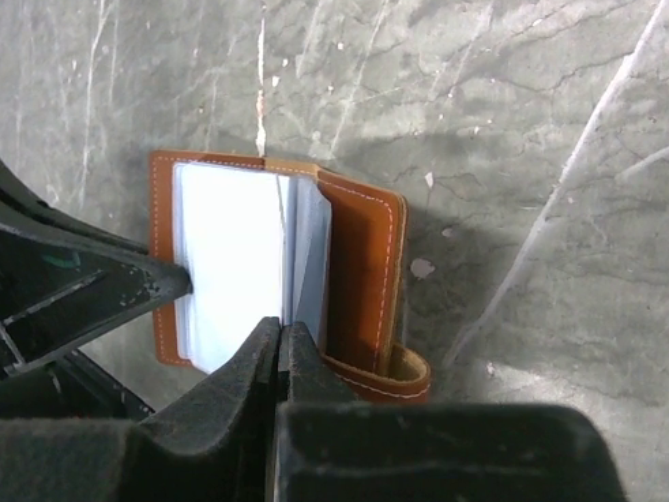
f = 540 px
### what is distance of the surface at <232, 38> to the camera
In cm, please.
22.8 centimeters

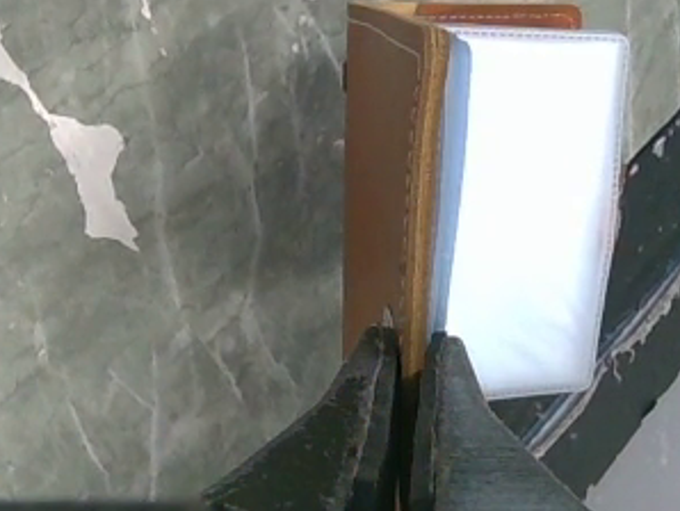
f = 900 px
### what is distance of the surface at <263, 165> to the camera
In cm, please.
25.9 centimeters

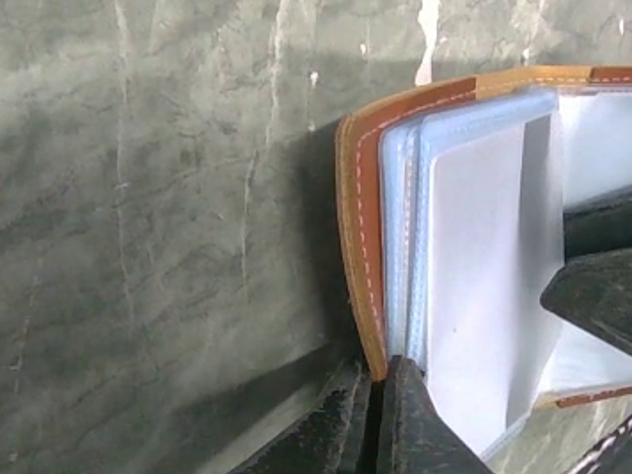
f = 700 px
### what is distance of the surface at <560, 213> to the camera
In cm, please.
17.5 centimeters

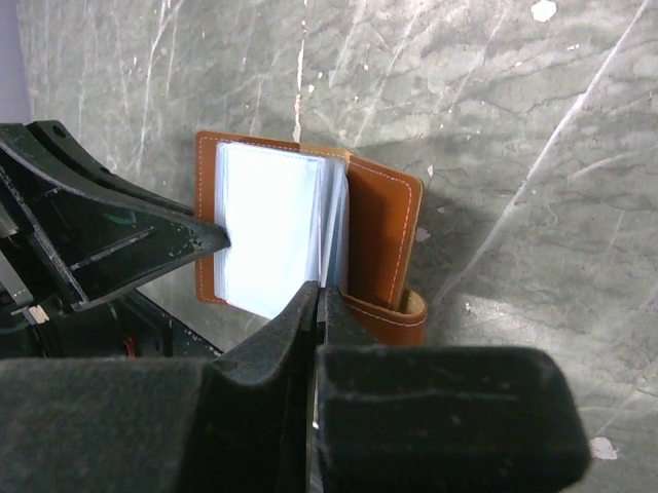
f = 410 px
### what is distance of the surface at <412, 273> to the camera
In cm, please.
18.9 centimeters

